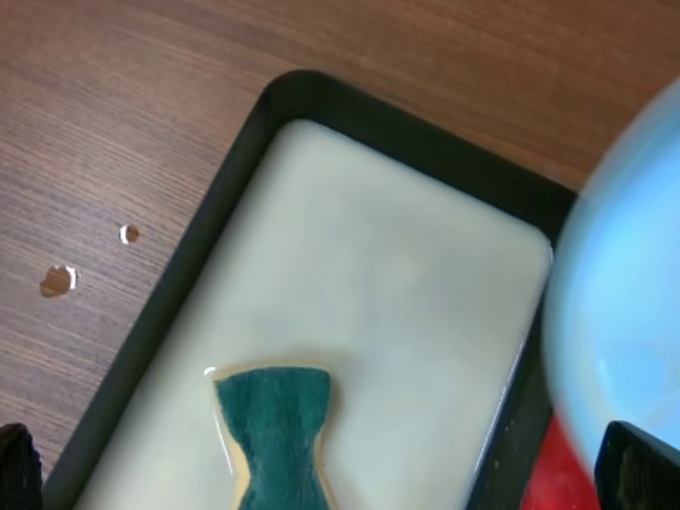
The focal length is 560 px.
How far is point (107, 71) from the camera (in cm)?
32.1
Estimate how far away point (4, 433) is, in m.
0.088
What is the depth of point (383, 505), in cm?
27.4
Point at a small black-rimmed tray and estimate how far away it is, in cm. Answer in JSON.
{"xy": [362, 261], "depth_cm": 30.2}
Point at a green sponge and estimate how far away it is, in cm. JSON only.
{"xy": [274, 398], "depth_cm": 25.2}
